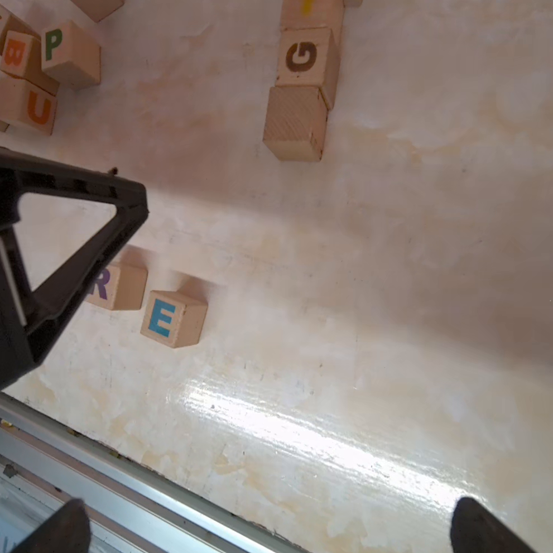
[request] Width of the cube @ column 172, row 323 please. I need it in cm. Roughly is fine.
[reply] 4 cm
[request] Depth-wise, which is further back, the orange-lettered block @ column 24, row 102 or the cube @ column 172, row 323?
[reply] the orange-lettered block
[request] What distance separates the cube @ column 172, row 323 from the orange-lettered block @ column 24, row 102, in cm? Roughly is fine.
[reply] 21 cm
